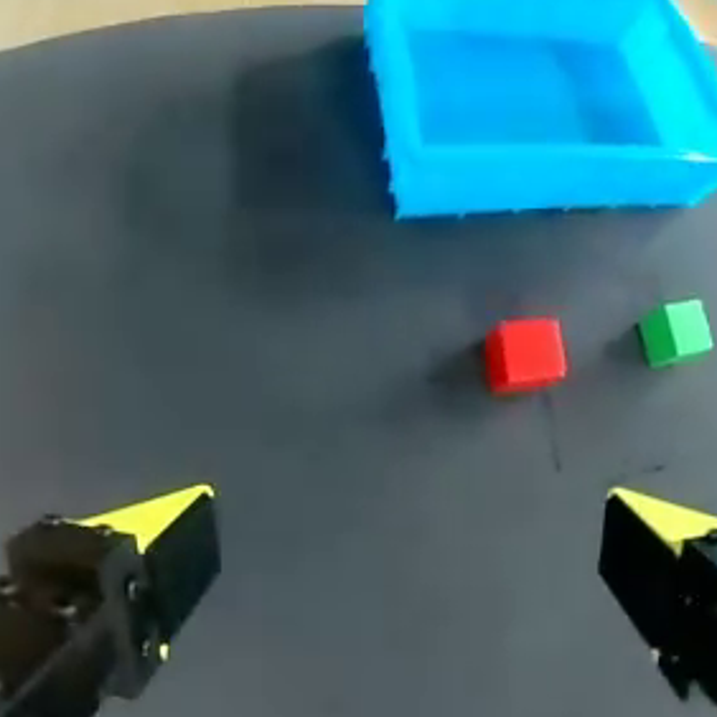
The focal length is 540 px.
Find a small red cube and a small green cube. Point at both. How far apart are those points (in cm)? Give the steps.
Small red cube: pixel (522, 347), depth: about 25.4 cm
Small green cube: pixel (675, 334), depth: about 27.0 cm
Difference across the image: about 9.3 cm
Depth difference = 27.0 - 25.4 = 1.6 cm
Distance = sqrt(difference across the image^2 + depth difference^2) = sqrt(9.3^2 + 1.6^2) = 9.4 cm
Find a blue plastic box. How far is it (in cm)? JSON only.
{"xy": [545, 85], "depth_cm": 35.0}
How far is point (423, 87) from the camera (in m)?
0.329
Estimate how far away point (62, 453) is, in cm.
22.4
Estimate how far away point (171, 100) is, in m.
0.309
